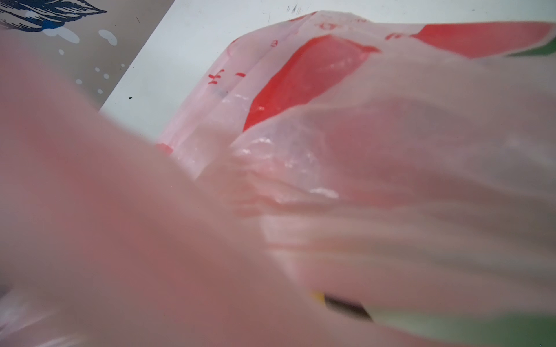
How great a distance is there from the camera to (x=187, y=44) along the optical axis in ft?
1.018

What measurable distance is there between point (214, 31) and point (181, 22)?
0.079m

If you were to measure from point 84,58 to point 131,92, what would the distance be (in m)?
0.117

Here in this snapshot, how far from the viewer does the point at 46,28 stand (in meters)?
0.288

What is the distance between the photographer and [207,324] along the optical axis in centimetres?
7.1

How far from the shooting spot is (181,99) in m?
0.279

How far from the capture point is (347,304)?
0.071 meters

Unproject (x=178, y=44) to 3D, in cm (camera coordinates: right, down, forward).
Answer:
(-15.9, -19.1, 31.5)

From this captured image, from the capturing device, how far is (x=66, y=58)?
315 mm

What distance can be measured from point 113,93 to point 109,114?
40 millimetres

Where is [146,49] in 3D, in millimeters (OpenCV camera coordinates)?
(-224, -194, 333)

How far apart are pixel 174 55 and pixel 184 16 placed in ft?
0.261

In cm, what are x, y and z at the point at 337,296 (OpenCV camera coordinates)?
(2.4, 4.8, 7.9)

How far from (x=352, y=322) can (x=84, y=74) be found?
0.500 m

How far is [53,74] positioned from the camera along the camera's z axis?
1.019 feet

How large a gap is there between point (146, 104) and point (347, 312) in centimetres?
34.7

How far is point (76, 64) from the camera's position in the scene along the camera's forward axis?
328 millimetres

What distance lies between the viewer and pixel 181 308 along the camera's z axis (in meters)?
0.078
